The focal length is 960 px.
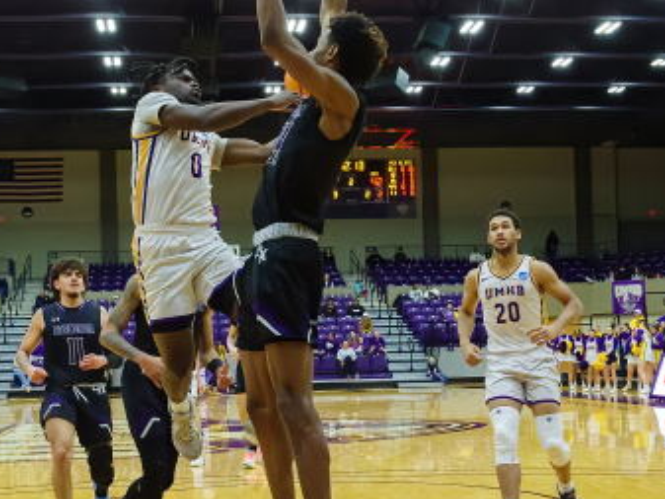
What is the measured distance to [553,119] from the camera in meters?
32.1

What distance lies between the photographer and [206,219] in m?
4.45

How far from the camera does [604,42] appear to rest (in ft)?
84.9

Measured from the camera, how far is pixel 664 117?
3197 cm

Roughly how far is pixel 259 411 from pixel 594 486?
5.16 m

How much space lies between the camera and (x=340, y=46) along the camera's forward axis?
3685 millimetres

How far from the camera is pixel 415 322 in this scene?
28.7 m

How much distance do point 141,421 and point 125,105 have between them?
984 inches

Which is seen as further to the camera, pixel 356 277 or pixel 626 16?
pixel 356 277

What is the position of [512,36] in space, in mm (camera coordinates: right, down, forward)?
(4789, -5684, 25997)

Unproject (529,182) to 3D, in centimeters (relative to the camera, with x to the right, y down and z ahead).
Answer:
(739, -251, 3634)

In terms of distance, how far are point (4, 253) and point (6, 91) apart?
31.7 ft

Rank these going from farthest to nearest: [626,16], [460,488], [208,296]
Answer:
[626,16]
[460,488]
[208,296]

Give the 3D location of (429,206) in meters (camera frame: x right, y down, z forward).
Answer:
(3.51, -1.57, 35.11)

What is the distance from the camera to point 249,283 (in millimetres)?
3657

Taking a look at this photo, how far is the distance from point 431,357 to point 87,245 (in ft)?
46.1

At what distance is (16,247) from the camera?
34.1 m

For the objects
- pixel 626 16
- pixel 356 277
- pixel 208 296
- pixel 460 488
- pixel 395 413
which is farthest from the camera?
pixel 356 277

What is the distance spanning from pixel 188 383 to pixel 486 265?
2644 mm

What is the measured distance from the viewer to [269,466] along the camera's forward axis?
3.72 meters

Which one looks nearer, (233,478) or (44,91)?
(233,478)

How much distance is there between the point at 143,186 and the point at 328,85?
1.34m

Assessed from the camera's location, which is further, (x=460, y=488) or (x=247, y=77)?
(x=247, y=77)
